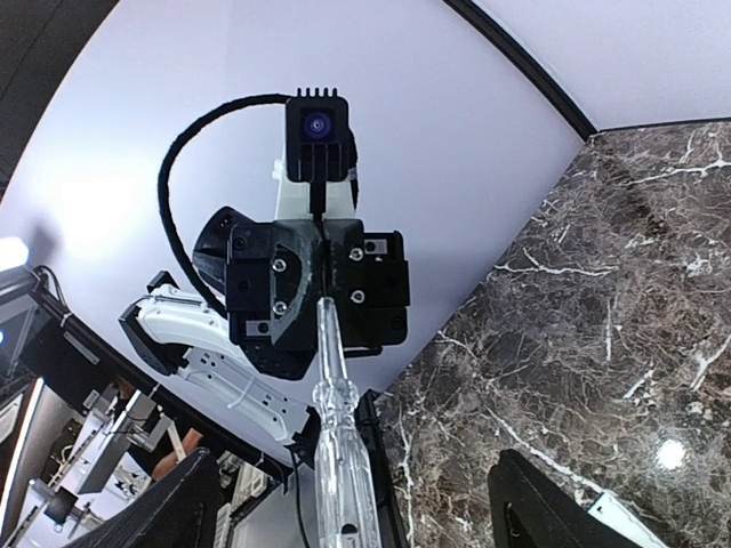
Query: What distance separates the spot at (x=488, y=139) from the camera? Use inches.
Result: 27.4 inches.
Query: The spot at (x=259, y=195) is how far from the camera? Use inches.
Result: About 26.8 inches.
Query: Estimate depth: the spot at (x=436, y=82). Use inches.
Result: Close to 26.3 inches.
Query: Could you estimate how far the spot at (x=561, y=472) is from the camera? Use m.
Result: 0.311 metres, roughly.
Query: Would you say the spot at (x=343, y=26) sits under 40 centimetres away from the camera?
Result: No.
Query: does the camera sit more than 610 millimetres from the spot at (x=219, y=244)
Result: No.
